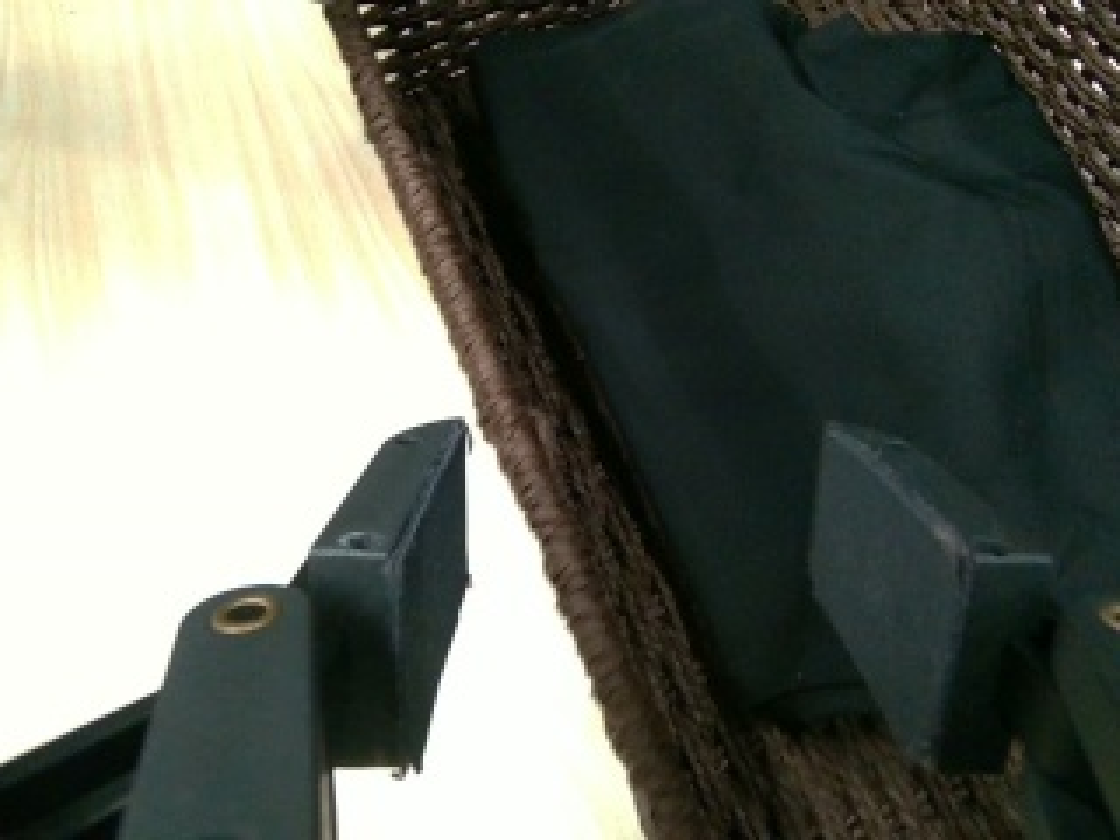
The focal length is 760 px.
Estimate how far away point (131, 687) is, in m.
0.252
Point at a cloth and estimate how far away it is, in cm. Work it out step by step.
Location: (799, 215)
Edges: (622, 435), (1103, 252)
Size in pixels = √((1103 − 622)² + (435 − 252)²) = 515 px
Real size ≈ 17.7 cm
Distance = focal length × real size ÷ size in pixels = 760 × 17.7 ÷ 515 = 26.1 cm
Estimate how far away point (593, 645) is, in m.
0.136
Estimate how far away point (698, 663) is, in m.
0.241
